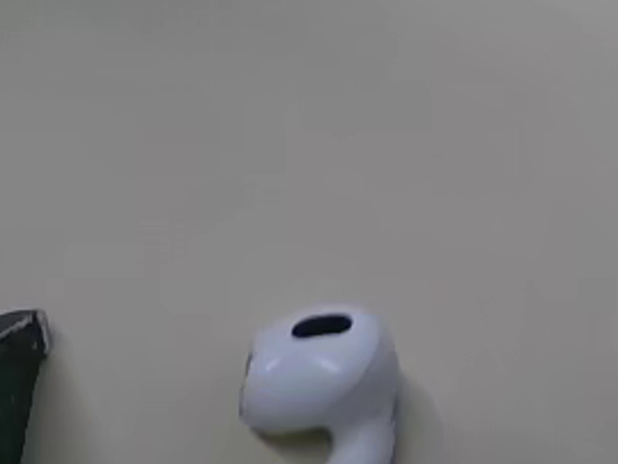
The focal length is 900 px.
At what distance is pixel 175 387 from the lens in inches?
4.32

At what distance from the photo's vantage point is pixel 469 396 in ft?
0.369

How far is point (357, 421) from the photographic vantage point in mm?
101

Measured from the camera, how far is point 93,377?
0.109m

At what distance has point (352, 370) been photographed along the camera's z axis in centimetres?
10.0

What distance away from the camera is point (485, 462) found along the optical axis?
0.108 meters

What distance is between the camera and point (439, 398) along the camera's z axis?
4.40 inches

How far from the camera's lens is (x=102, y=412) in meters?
0.107

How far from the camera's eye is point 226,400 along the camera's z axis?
0.109 meters
